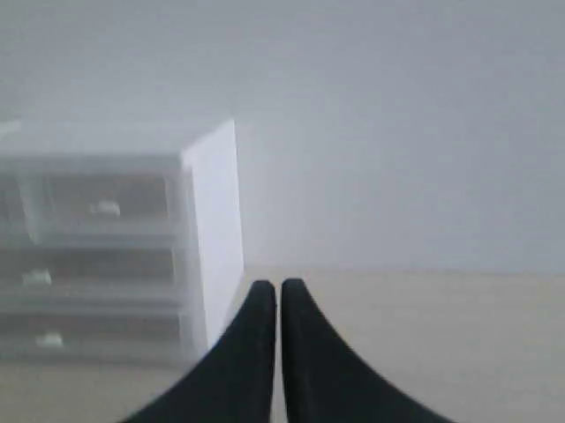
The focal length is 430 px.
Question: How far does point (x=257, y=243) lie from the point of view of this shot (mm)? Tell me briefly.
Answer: The z-distance from the camera to point (x=257, y=243) is 711 mm.

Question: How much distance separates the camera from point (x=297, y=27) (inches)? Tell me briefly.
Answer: Seen from the camera, point (x=297, y=27) lies at a depth of 23.7 in.

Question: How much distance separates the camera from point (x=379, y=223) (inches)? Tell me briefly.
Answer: Looking through the camera, point (x=379, y=223) is about 26.7 in away.

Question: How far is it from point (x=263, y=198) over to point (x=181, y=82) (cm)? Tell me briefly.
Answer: The segment joining point (x=263, y=198) and point (x=181, y=82) has a length of 21.4 cm.

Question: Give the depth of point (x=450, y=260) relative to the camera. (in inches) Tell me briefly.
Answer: Point (x=450, y=260) lies at roughly 27.0 in from the camera.

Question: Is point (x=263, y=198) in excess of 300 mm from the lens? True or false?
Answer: True

